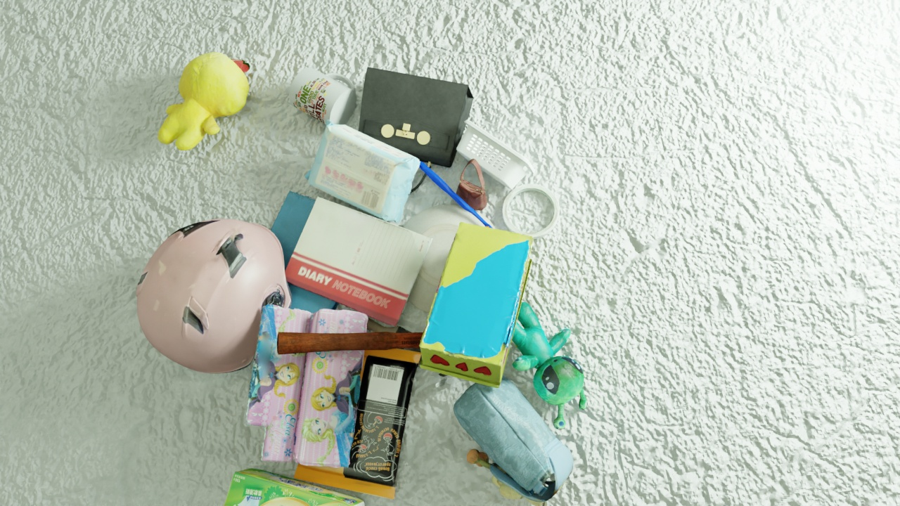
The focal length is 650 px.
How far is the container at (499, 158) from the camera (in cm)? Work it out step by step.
Opposite edges: (465, 124), (532, 170)
Actual size ≈ 13.3 cm
Size in the image = √((532 - 465)² + (170 - 124)²) = 81 px
Depth = focal length × actual size / size in the image = 650 × 13.3 / 81 = 106.7 cm
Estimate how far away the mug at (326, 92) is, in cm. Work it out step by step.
Opposite edges: (293, 79), (354, 111)
Actual size ≈ 12.0 cm
Size in the image = √((354 - 293)² + (111 - 79)²) = 69 px
Depth = focal length × actual size / size in the image = 650 × 12.0 / 69 = 113.0 cm
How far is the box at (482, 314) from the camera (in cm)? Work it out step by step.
Opposite edges: (493, 228), (456, 377)
Actual size ≈ 22.2 cm
Size in the image = √((493 - 456)² + (377 - 228)²) = 154 px
Depth = focal length × actual size / size in the image = 650 × 22.2 / 154 = 93.7 cm
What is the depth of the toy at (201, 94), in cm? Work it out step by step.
Opposite edges: (224, 54), (182, 150)
Actual size ≈ 18.6 cm
Size in the image = √((224 - 182)² + (150 - 54)²) = 105 px
Depth = focal length × actual size / size in the image = 650 × 18.6 / 105 = 115.1 cm
